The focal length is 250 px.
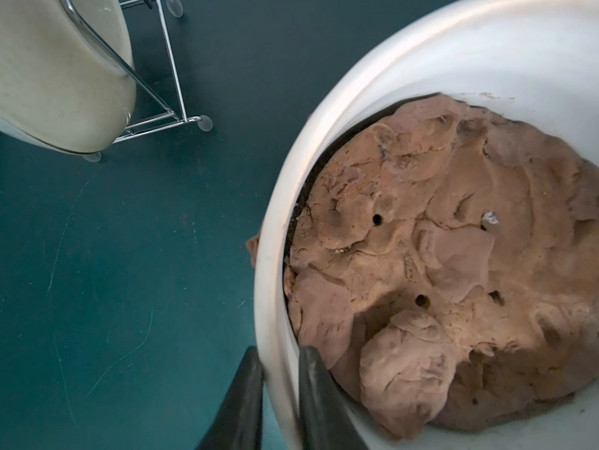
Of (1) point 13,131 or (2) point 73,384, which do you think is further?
(2) point 73,384

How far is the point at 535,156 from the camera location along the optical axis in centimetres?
14.2

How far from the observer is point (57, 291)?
247 millimetres

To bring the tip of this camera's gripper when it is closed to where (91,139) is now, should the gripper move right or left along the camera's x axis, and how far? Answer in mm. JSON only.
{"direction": "left", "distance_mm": 127}

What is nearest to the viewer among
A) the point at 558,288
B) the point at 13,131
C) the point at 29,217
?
the point at 13,131

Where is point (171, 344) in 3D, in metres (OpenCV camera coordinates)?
(-0.132, 0.114, 0.253)

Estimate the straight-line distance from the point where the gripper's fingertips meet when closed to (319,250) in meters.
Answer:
0.054

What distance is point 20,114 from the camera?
11.1cm

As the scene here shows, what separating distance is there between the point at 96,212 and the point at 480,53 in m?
0.320

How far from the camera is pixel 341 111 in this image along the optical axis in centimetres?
8.3

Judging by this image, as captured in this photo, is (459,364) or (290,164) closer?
(290,164)

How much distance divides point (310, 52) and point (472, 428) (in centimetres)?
29.3

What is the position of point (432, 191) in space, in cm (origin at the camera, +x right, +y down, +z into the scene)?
(7.1, -1.7, 13.9)

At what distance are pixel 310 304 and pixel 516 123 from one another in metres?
0.141

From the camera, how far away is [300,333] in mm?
127

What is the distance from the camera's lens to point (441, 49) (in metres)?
0.099

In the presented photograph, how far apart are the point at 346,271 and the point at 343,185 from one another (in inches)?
1.65

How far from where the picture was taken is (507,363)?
0.481 feet

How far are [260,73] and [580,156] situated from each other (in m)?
0.238

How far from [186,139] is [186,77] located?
0.191 ft

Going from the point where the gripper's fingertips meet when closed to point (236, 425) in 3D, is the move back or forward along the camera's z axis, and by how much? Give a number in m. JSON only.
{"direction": "back", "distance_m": 0.035}

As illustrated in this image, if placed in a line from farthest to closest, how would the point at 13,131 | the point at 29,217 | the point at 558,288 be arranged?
the point at 29,217
the point at 558,288
the point at 13,131

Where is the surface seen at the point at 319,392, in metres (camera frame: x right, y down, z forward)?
(0.005, 0.044, 0.072)

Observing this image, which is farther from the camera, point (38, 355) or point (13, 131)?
point (38, 355)

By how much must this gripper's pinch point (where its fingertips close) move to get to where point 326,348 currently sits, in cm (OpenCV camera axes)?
(1.9, 1.1, 3.5)

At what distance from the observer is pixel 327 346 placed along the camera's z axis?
0.430ft

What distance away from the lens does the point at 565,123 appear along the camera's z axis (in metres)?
0.132
